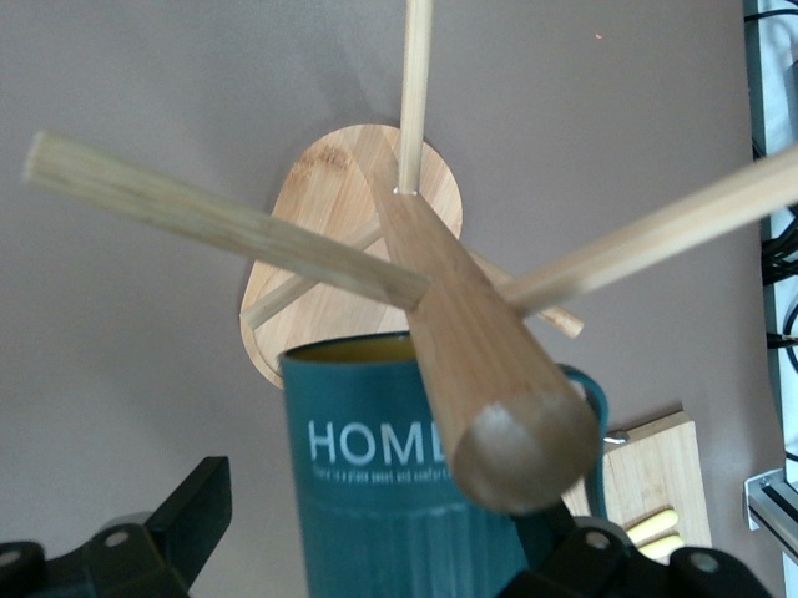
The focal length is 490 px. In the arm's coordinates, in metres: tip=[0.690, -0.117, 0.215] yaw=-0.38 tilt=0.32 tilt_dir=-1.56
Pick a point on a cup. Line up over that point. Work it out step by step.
Cup: at (373, 497)
Going straight down, the gripper lands at: (372, 486)
Gap right in the image ≈ -0.001 m
Gap up in the image ≈ 0.024 m (as if seen from straight overhead; perspective puts the point's pixel below the landing spot)
Image right, in the arm's axes = (cos(yaw), sin(yaw)) = (cos(-0.38), sin(-0.38)) = (0.929, -0.371)
Image up, in the arm's axes = (-sin(yaw), cos(yaw)) = (0.371, 0.929)
Move = gap right × image right + gap up × image up = -0.001 × (0.929, -0.371) + 0.024 × (0.371, 0.929) = (0.008, 0.023) m
Goal = tip + move = (0.690, -0.117) + (0.008, 0.023) = (0.698, -0.094) m
Distance to move = √(0.008² + 0.023²) = 0.024 m
Lined up to begin with (within 0.02 m)? 0.024 ≥ 0.02, so no
